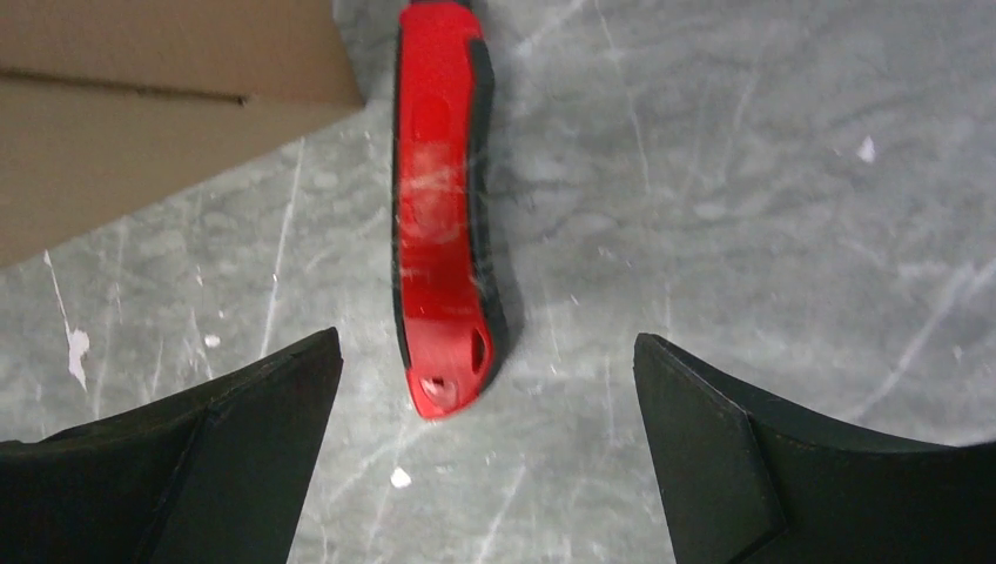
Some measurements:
range to the red-and-black utility knife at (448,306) from gripper tips ... 3.2 centimetres
the box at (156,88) lateral offset from jaws ... 6.7 centimetres left
gripper advance to level with the box ... 1.5 centimetres
